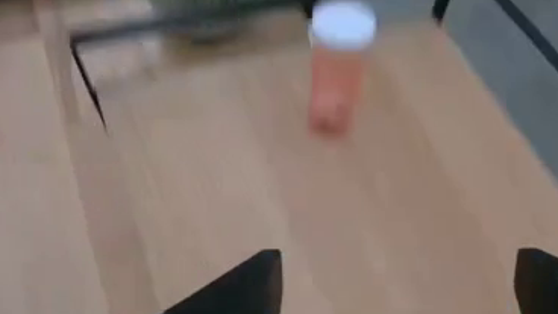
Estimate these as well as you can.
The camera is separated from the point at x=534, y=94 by 1.493 m.
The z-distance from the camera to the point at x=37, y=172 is 0.401 m.
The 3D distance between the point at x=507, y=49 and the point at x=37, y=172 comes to 1.593 m.
